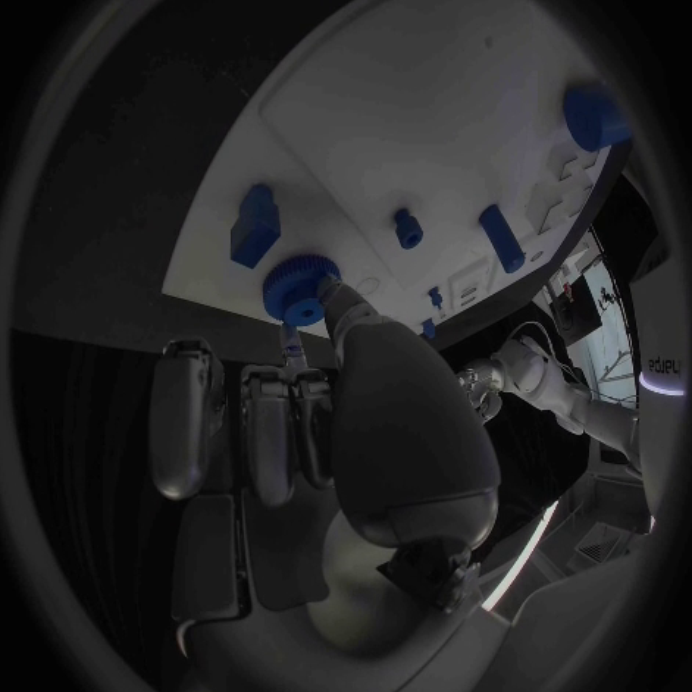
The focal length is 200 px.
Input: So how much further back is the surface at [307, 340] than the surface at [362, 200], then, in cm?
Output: 16
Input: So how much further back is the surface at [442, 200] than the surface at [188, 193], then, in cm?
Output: 3
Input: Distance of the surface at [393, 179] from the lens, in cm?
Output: 8
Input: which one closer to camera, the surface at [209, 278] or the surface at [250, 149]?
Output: surface at [250, 149]
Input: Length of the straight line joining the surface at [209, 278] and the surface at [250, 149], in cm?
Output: 8
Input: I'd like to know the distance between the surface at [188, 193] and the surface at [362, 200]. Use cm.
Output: 9
